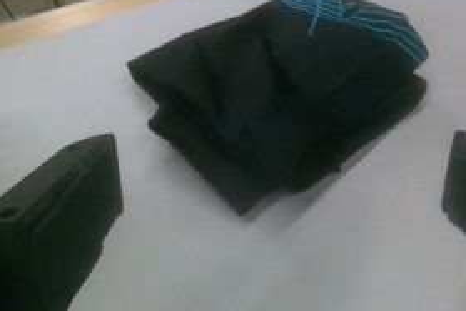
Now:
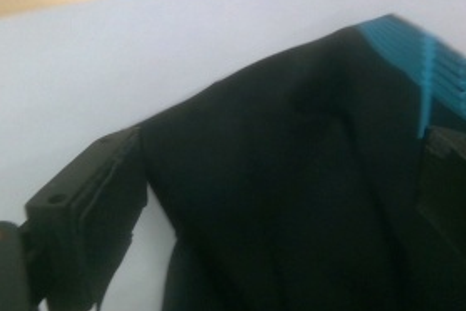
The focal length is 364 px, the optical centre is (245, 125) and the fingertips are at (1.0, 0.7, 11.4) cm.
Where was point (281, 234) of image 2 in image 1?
[219, 82]
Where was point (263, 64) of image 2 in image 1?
[212, 21]
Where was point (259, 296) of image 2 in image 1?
[205, 106]
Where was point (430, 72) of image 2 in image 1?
[319, 7]
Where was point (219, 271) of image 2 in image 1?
[183, 101]
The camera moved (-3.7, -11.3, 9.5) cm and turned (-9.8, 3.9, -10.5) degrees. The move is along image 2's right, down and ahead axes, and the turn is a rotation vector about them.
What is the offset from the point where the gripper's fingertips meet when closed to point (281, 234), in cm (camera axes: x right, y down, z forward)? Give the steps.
Match in image 1: (219, 82)
Lens distortion: small
With the camera's turn undone = (219, 82) rotated by (9.8, -3.9, 10.5) degrees = (207, 10)
Disparity in y = 10 - 234 = -224 px
Pixels from centre = 10 - 125 = -115 px
Depth = (focal length × move down - pixels from centre × move ahead) / disparity = (364 × (-11.3) - (-115) × 9.5) / (-224) = (-4113.2 - (-1092.5)) / (-224) = -3020.7 / (-224) = 13.5 cm
Right of the camera = (x - centre x) × depth / focal length = (281 - 245) × 13.5 / 364 = 1.3 cm
Down from the camera = (y - centre y) × depth / focal length = (234 - 125) × 13.5 / 364 = 4.0 cm
From the fingertips = (right, down, depth) - fingertips = (1.3, 4.0, 13.5) - (1.0, 0.7, 11.4) = (0.3, 3.3, 2.1) cm
Would the fingertips close on that exact spot? no
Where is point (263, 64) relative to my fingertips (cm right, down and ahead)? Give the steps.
Match in image 1: (212, 21)
Lens distortion: small
With the camera's turn undone = (212, 21) rotated by (9.8, -3.9, 10.5) degrees = (211, -58)
Disparity in y = -58 - 64 = -122 px
Pixels from centre = -58 - 125 = -183 px
Depth = (focal length × move down - pixels from centre × move ahead) / disparity = (364 × (-11.3) - (-183) × 9.5) / (-122) = (-4113.2 - (-1738.5)) / (-122) = -2374.7 / (-122) = 19.5 cm
Right of the camera = (x - centre x) × depth / focal length = (263 - 245) × 19.5 / 364 = 1.0 cm
Down from the camera = (y - centre y) × depth / focal length = (64 - 125) × 19.5 / 364 = -3.3 cm
From the fingertips = (right, down, depth) - fingertips = (1.0, -3.3, 19.5) - (1.0, 0.7, 11.4) = (0.0, -4.0, 8.1) cm
Would the fingertips close on that exact spot? no
